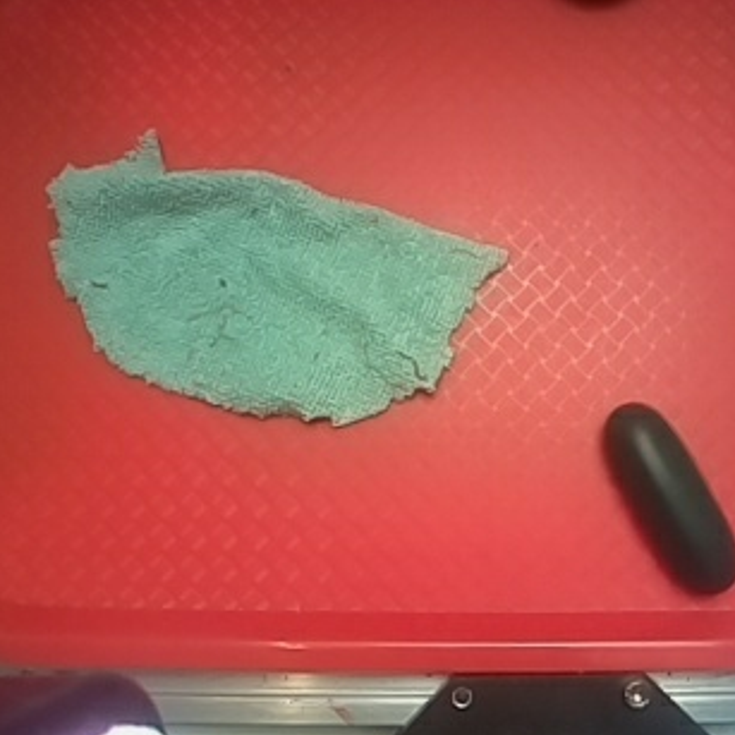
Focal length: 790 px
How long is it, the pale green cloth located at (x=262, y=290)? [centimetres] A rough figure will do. 16 centimetres
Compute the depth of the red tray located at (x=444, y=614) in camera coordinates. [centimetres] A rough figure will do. 29 centimetres
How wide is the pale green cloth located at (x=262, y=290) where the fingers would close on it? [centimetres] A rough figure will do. 9 centimetres
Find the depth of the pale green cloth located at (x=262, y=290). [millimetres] 297 millimetres
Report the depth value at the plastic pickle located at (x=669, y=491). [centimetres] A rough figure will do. 27 centimetres
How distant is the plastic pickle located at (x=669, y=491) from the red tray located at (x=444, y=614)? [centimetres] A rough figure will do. 9 centimetres
